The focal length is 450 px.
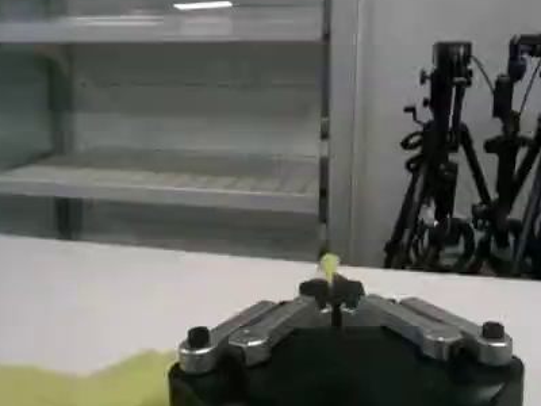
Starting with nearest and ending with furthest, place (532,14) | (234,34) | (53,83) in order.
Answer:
1. (234,34)
2. (532,14)
3. (53,83)

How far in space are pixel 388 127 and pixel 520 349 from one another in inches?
44.96

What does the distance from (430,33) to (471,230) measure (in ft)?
2.220

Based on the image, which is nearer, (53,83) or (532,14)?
(532,14)

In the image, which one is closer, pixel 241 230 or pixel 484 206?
pixel 484 206

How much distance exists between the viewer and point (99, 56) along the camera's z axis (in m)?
1.438

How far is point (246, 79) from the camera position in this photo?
1330 millimetres

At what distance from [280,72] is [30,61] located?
75.0 cm

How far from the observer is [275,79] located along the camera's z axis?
1.306 m

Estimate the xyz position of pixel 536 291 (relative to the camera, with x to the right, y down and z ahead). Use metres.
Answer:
(0.268, 0.089, 0.424)

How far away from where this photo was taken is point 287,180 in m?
1.084

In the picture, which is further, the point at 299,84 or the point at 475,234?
the point at 299,84

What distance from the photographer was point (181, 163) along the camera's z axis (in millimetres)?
1288

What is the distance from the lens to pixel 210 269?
49.9cm

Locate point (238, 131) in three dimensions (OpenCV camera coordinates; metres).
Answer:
(-0.092, -0.216, 1.380)

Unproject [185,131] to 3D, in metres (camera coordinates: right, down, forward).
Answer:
(-0.258, -0.222, 1.428)

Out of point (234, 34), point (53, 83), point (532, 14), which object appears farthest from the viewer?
point (53, 83)

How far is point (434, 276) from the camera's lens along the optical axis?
1.525 feet

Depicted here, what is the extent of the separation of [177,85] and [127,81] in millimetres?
165

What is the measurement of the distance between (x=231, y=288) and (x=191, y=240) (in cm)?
103.5

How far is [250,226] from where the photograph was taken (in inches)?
55.32

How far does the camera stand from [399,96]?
1376mm

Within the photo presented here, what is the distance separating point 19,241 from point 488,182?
3.639ft
